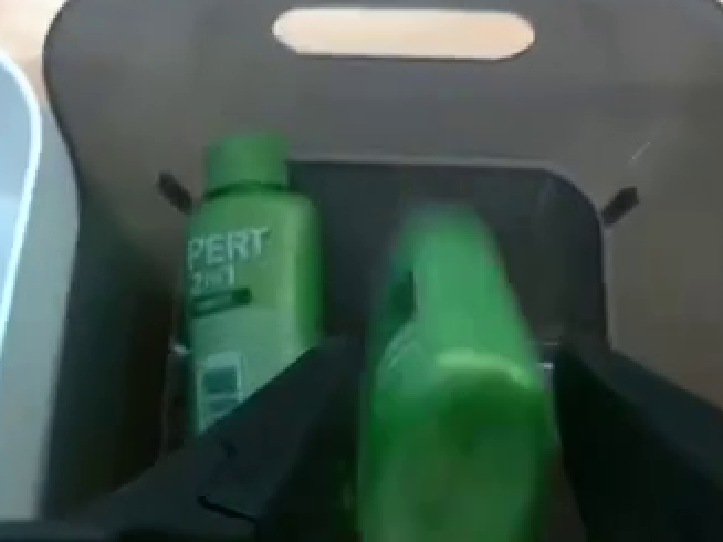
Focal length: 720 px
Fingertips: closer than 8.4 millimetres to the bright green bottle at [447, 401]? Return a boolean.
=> false
